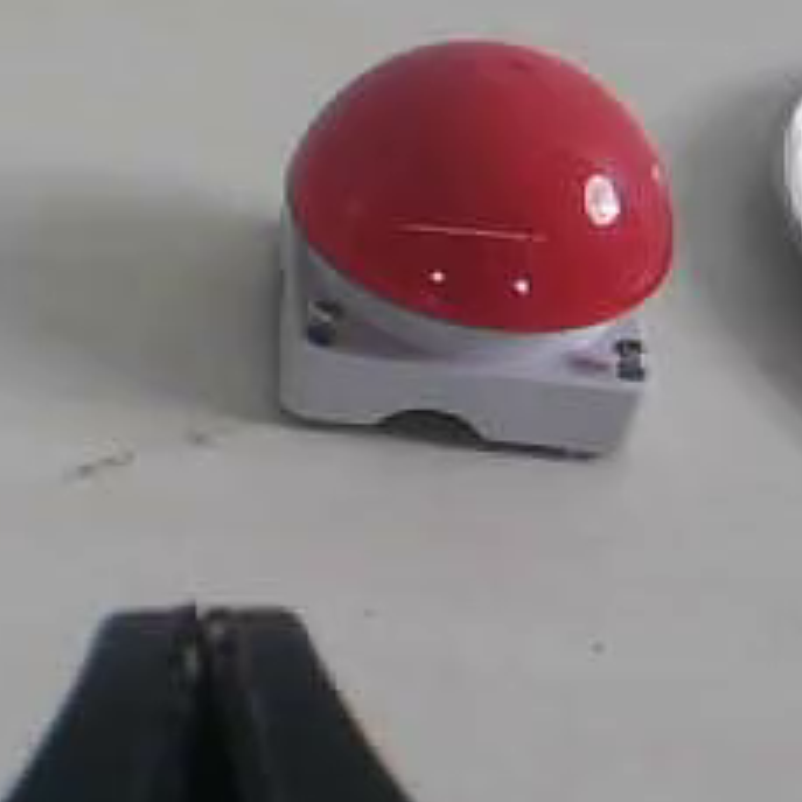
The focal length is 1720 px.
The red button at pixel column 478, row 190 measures 9 centimetres across.
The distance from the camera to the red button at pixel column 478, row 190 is 38 centimetres.
